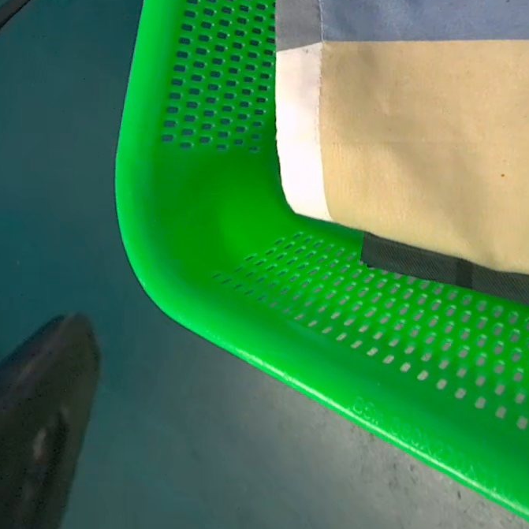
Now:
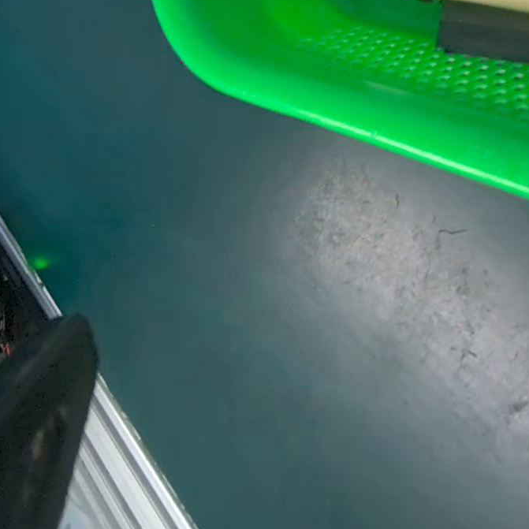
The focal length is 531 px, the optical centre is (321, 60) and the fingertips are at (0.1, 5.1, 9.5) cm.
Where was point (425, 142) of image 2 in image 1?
[325, 387]
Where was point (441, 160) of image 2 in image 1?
[336, 406]
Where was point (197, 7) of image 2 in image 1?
[155, 236]
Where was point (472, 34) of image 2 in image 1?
[387, 253]
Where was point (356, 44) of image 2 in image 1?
[293, 258]
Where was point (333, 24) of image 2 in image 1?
[279, 230]
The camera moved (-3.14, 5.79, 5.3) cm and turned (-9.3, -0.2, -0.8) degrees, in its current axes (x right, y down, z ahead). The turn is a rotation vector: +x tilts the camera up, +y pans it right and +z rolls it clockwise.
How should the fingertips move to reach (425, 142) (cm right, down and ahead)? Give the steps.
Same point in image 1: (325, 387)
Lens distortion: small, but non-square pixels can throw off triangulation
Estimated depth ≈ 16.5 cm
Right of the camera ≈ 3.2 cm
Down from the camera ≈ 2.4 cm
From the fingertips = (right, down, depth) - fingertips = (3.2, 2.4, 16.5) - (0.1, 5.1, 9.5) = (3.1, -2.7, 7.0) cm
Between the fingers? no
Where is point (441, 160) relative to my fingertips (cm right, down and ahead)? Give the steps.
Same point in image 1: (336, 406)
Lens distortion: small, but non-square pixels can throw off triangulation
Estimated depth ≈ 16.1 cm
Right of the camera ≈ 3.7 cm
Down from the camera ≈ 2.8 cm
From the fingertips = (right, down, depth) - fingertips = (3.7, 2.8, 16.1) - (0.1, 5.1, 9.5) = (3.6, -2.3, 6.6) cm
Between the fingers? no
